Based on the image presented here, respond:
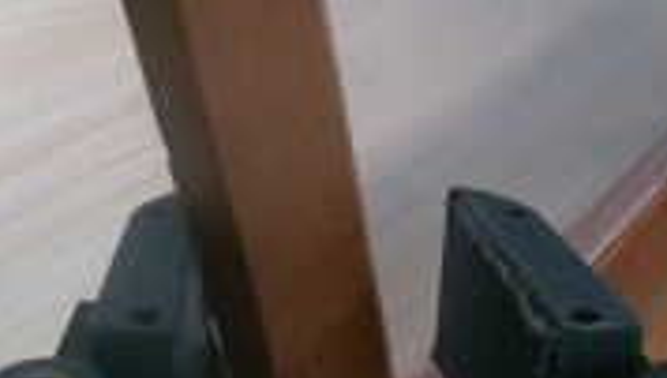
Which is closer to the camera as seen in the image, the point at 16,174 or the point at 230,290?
the point at 230,290

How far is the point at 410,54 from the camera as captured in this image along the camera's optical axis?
0.334ft

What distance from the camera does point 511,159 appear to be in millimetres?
135

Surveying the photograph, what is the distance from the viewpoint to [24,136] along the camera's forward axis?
0.696 feet

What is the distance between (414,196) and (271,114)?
0.039 metres

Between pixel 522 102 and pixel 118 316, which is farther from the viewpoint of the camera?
pixel 522 102

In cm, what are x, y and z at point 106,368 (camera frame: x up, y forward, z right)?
(-1.6, 7.1, -2.0)

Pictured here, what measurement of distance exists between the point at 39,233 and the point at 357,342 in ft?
0.418

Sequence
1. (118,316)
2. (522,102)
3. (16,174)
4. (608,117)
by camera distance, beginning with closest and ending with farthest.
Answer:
1. (118,316)
2. (522,102)
3. (608,117)
4. (16,174)

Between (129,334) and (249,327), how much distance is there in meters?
0.014

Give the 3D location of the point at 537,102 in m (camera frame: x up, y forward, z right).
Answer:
(0.014, 0.139, 0.033)

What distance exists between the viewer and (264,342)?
0.263 ft

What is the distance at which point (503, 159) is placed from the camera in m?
0.132

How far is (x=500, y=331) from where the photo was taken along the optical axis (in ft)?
0.274

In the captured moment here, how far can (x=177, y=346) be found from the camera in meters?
0.072

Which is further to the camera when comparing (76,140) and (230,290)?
(76,140)

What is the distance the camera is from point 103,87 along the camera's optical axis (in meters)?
0.234

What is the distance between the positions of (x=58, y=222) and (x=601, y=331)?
15.5 centimetres

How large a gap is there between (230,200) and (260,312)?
0.48 inches

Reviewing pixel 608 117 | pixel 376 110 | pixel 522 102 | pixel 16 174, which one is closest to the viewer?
pixel 376 110

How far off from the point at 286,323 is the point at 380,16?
1.50 inches

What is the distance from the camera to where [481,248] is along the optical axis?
89 mm

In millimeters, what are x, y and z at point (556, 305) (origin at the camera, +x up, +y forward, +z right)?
(-11, 76, 20)
